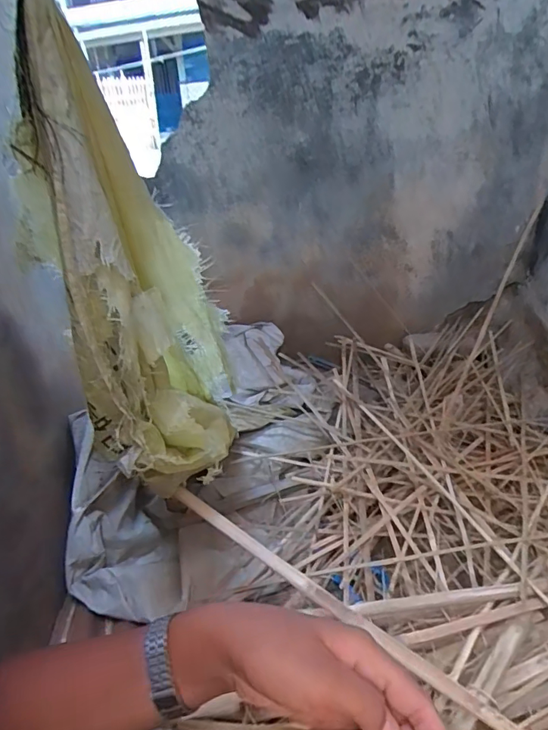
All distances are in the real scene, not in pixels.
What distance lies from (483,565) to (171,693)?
0.707 meters

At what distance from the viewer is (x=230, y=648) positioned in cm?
30.5

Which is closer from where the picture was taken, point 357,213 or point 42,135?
point 42,135

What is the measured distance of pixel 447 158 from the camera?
126.1cm

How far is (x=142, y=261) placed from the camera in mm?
681

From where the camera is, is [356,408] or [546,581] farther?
[356,408]

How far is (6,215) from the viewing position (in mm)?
673

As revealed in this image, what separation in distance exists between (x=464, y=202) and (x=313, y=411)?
0.733 metres

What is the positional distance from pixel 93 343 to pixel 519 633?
733mm

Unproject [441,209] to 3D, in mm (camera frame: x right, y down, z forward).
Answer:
(472, -439, 1330)

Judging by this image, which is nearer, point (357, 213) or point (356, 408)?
point (356, 408)

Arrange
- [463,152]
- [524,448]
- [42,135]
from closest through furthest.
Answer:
[42,135] < [524,448] < [463,152]

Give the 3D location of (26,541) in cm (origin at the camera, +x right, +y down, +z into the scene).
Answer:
(-38.2, 27.2, 72.2)

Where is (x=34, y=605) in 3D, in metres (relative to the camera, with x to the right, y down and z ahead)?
(-0.369, 0.369, 0.721)

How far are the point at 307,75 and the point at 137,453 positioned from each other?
40.67 inches

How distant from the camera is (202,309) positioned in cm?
72.2

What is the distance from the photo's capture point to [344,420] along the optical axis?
3.784ft

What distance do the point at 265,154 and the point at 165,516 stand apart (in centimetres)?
92.7

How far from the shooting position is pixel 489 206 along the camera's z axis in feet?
4.358

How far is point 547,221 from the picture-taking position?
1.299m

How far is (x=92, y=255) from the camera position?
0.479 m

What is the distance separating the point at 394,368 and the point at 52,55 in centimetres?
115.7

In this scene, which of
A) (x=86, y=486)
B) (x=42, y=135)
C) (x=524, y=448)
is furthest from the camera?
(x=524, y=448)
